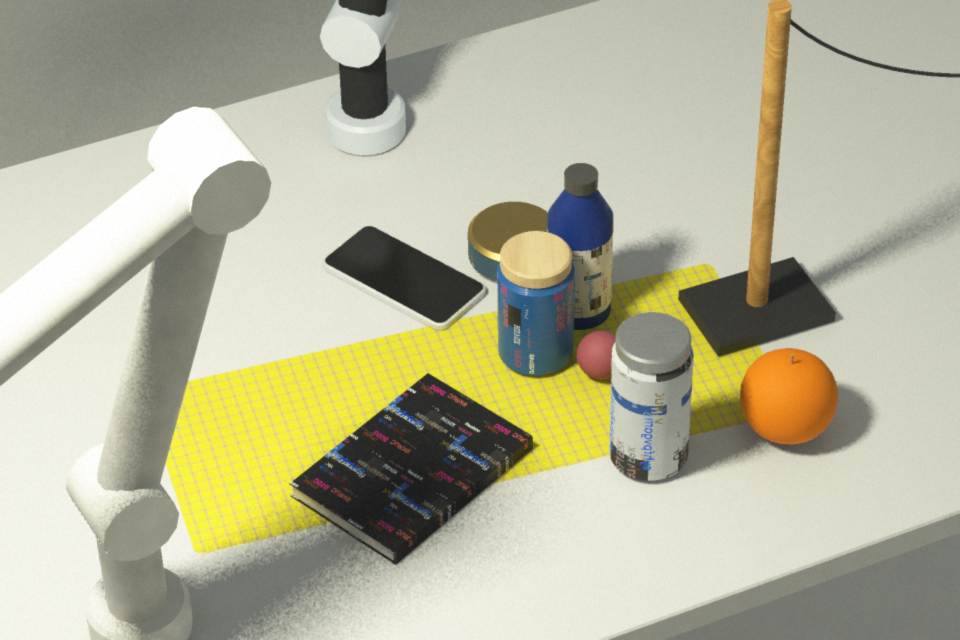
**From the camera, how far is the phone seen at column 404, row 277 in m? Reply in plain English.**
2.48 m, roughly.

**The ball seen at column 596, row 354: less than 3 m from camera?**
Yep

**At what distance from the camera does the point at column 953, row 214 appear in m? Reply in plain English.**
2.55 m, roughly.

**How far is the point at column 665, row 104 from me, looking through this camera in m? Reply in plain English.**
2.68 m.

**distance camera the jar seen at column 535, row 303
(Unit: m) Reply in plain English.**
It's roughly 2.33 m from the lens.

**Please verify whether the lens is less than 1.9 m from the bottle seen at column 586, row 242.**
Nope

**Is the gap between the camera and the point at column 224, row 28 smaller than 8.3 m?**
Yep

